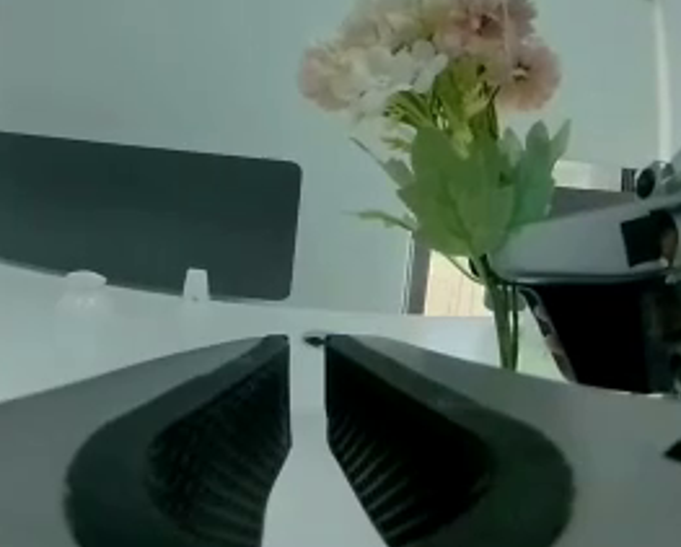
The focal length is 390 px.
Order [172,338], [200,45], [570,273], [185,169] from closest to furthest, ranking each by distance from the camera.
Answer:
1. [570,273]
2. [172,338]
3. [185,169]
4. [200,45]

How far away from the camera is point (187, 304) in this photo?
2.081 ft

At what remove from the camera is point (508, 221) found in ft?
0.566

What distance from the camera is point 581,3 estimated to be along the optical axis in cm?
83.4

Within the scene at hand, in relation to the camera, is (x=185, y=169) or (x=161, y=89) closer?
(x=185, y=169)

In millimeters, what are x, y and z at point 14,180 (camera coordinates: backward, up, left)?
(-553, 130, 582)

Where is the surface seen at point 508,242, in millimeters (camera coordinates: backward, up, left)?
(-172, 11, -75)

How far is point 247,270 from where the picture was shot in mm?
647

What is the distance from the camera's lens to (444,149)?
0.507 feet

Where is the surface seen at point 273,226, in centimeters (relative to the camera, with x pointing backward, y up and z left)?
(-63.1, 7.3, 10.9)

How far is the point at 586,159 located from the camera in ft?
3.103

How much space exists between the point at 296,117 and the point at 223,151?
16.7cm

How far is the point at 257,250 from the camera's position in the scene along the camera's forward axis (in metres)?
0.639

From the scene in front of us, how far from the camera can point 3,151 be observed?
0.534 metres

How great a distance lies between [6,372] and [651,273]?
525 mm

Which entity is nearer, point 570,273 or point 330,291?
point 570,273

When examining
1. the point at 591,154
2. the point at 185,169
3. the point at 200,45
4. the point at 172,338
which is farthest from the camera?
the point at 591,154

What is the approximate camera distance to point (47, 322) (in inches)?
18.42

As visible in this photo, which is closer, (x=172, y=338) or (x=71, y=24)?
(x=172, y=338)

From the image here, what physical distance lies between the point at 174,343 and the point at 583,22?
1231 mm

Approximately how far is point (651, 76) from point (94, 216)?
1.499 metres

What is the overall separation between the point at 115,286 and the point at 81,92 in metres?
0.430

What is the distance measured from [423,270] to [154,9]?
87.5 centimetres
